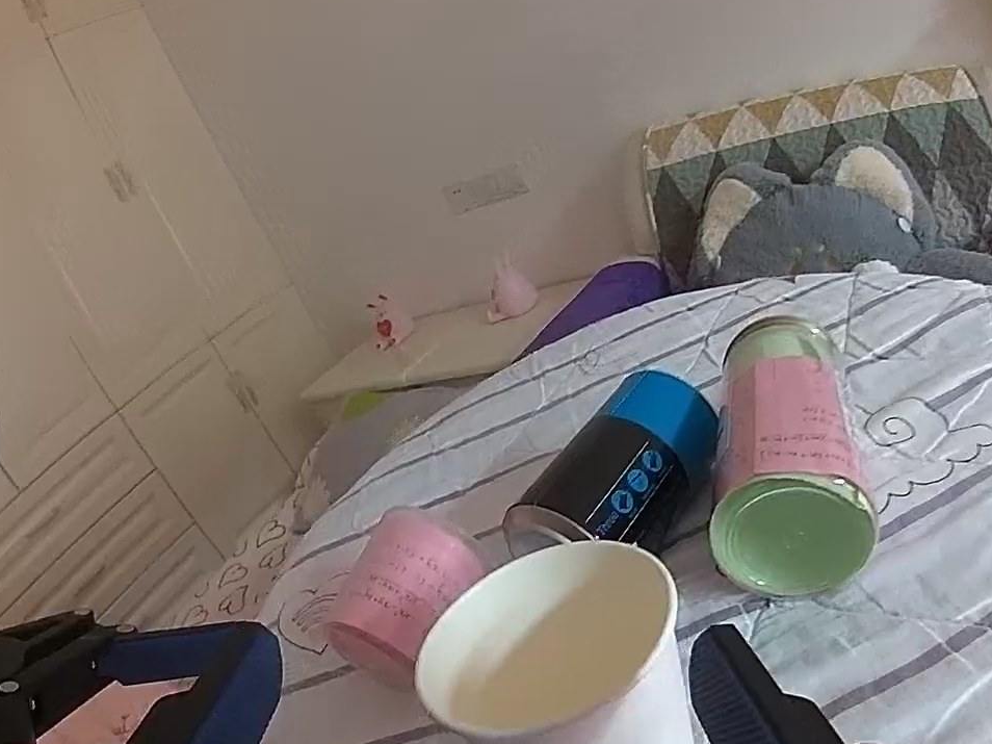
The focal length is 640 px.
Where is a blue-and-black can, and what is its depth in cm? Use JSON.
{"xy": [618, 483], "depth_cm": 26.9}
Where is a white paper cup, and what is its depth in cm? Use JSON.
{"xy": [554, 662], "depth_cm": 18.5}
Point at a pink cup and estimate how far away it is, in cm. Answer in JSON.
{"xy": [416, 563], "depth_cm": 28.5}
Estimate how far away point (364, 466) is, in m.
1.357
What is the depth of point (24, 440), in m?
1.489
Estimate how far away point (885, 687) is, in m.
0.177
